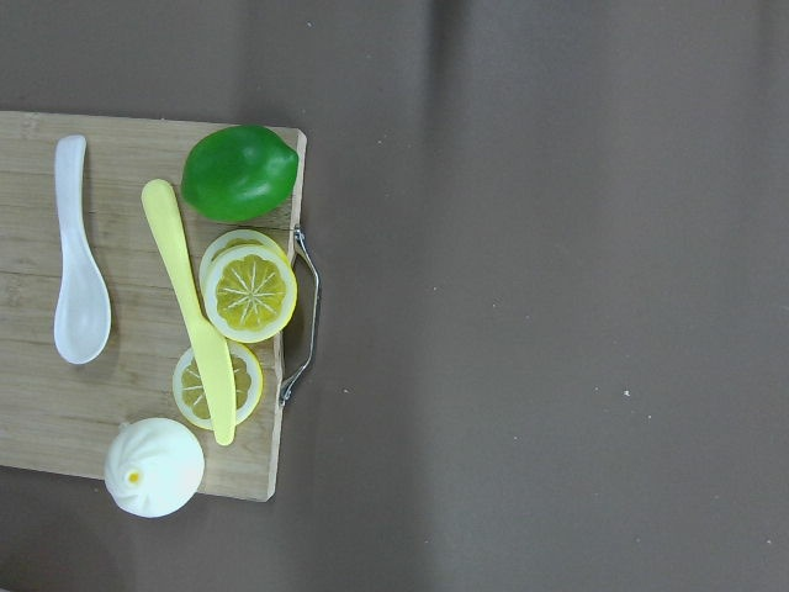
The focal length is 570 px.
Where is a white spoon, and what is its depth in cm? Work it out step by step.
Pixel: (83, 321)
Opposite edges: (82, 136), (82, 363)
Apparent size = 363 − 136 = 227 px
True size ≈ 14.7 cm
Distance from the camera = focal length × true size / apparent size = 570 × 14.7 / 227 = 36.9 cm
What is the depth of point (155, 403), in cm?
36.9
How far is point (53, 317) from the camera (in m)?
0.377
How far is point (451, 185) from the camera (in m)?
0.367
